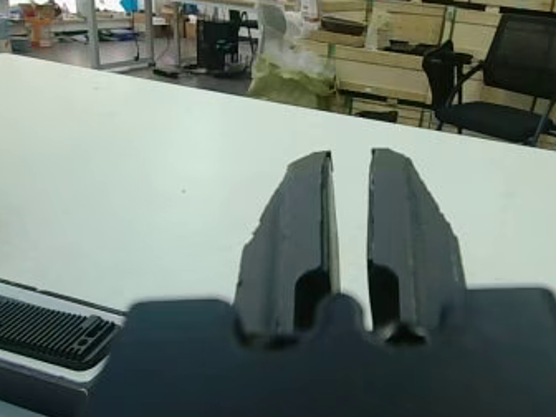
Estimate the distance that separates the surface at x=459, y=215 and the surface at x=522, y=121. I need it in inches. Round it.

They're about 79 in apart.

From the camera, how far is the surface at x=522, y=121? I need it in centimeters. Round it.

I'd say 214 cm.

